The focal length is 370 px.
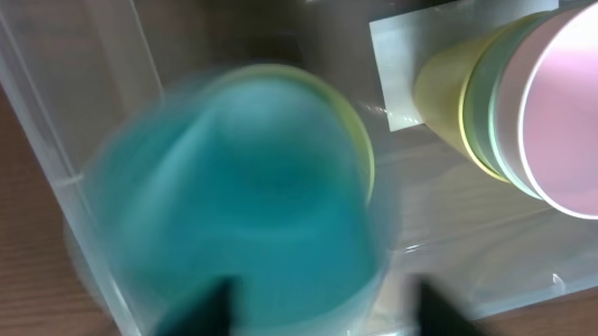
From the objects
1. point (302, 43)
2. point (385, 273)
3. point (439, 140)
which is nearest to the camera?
point (302, 43)

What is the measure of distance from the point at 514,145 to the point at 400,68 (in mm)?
120

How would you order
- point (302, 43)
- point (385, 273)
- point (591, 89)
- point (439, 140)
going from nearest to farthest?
point (591, 89) < point (302, 43) < point (439, 140) < point (385, 273)

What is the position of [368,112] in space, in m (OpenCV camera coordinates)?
(0.047, -0.037, 0.239)

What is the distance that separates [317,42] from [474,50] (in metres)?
0.097

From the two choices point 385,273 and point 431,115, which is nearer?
point 431,115

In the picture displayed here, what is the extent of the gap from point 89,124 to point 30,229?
3.34 inches

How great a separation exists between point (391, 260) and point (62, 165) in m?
0.237

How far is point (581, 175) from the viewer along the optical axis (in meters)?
0.129

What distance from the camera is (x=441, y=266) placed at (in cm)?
28.2

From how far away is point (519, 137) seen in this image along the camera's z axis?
11.8cm

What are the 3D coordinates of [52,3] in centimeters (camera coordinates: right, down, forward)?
(-14.0, -9.3, 21.1)

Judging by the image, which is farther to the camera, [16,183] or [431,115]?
[16,183]

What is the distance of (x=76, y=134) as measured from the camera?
0.233 meters

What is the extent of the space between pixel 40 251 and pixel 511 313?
1.202ft

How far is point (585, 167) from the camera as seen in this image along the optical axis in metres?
0.129

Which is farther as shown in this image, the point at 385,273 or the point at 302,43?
the point at 385,273

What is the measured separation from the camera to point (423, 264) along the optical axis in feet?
0.920

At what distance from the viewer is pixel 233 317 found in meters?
0.084

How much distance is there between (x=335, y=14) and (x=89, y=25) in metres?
0.145

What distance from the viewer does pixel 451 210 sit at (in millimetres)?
266

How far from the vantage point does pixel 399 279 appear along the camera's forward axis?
11.11 inches

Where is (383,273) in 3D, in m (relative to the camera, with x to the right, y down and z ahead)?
(0.066, 0.082, 0.280)
